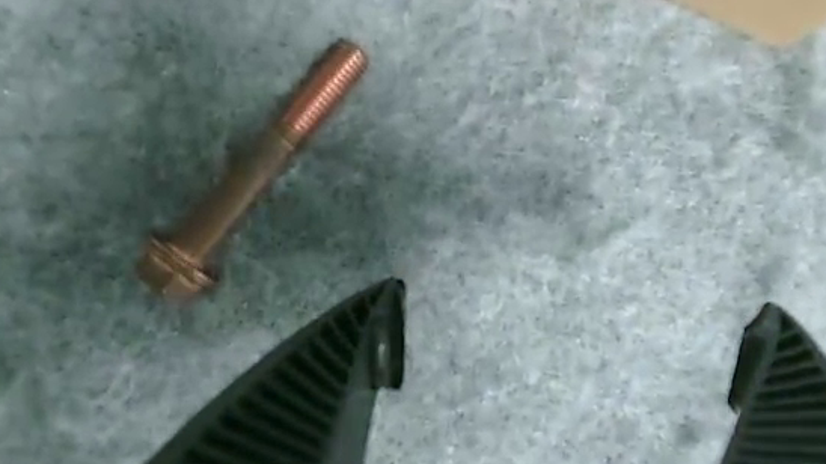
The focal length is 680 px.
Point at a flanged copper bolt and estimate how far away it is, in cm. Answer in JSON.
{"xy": [175, 265], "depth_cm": 15.3}
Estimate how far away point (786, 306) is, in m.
0.170
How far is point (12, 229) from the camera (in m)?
0.161
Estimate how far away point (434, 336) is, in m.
0.163
